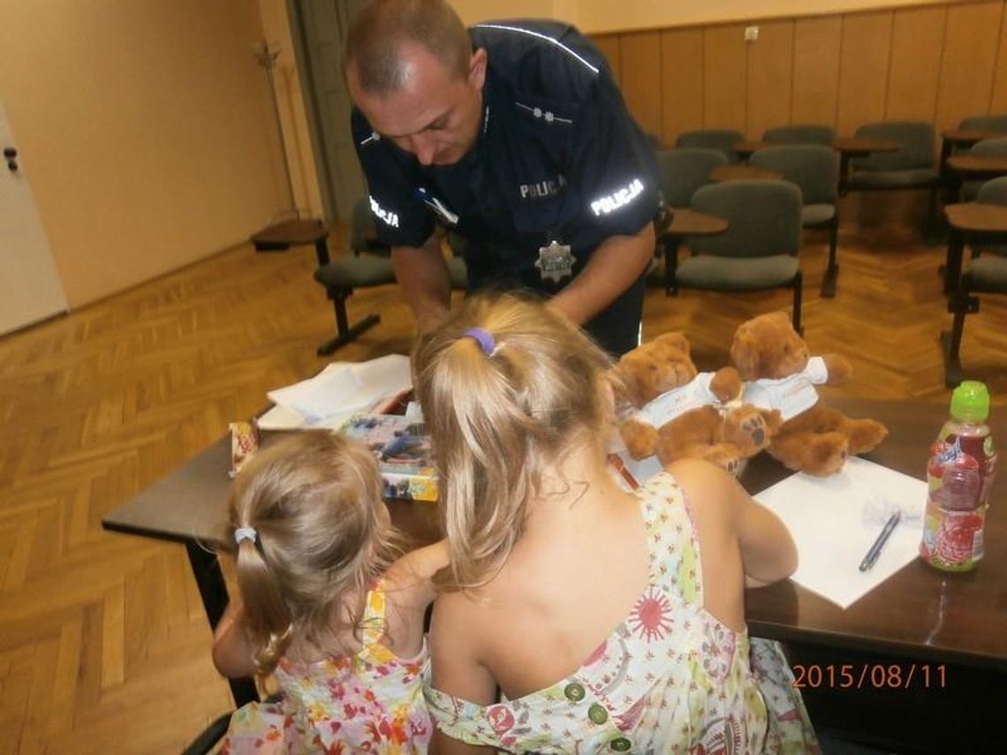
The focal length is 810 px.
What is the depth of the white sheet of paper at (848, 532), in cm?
117.9
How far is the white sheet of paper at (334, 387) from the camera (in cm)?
172.3
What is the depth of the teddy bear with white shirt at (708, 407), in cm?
132.5
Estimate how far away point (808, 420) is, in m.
1.309
